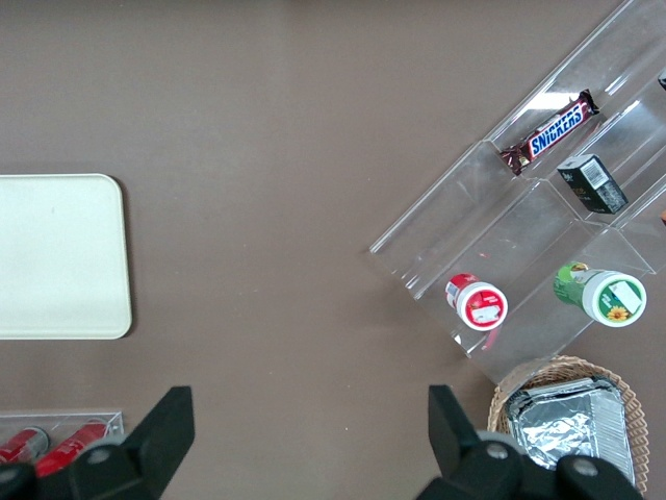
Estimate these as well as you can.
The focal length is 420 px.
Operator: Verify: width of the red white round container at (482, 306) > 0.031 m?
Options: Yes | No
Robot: Yes
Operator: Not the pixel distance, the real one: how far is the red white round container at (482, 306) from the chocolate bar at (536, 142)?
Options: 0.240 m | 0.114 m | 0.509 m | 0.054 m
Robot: 0.240 m
